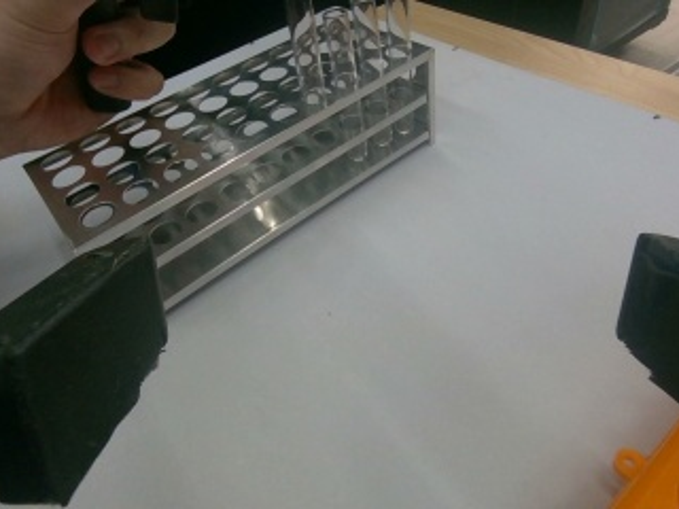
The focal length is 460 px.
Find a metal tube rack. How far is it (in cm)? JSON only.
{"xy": [204, 174], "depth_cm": 24.2}
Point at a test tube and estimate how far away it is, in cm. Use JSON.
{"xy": [306, 58], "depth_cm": 27.7}
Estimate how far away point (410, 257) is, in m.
0.280
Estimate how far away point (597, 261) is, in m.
0.260
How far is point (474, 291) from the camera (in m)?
0.257
